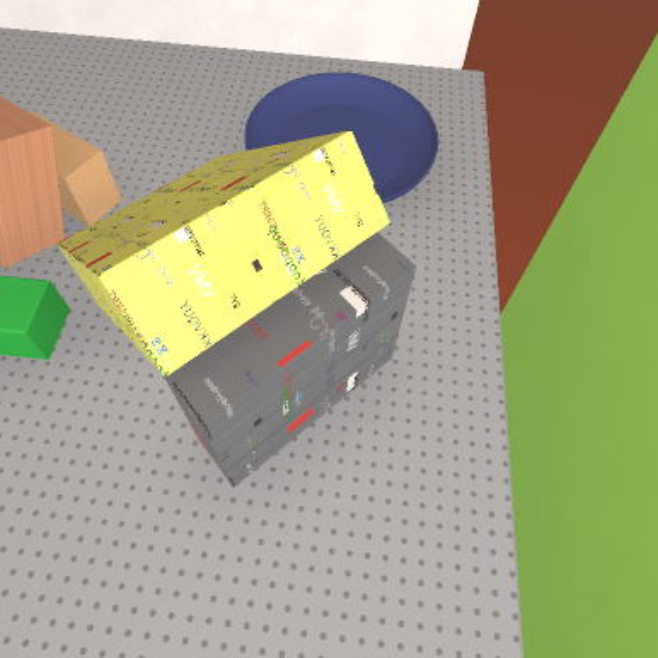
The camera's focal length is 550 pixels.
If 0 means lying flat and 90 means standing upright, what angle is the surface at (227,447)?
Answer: 90°.
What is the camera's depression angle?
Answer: 61°.
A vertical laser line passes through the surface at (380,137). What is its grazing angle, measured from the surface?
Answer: 90°.
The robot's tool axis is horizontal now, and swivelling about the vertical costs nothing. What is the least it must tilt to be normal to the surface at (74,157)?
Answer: 89°.
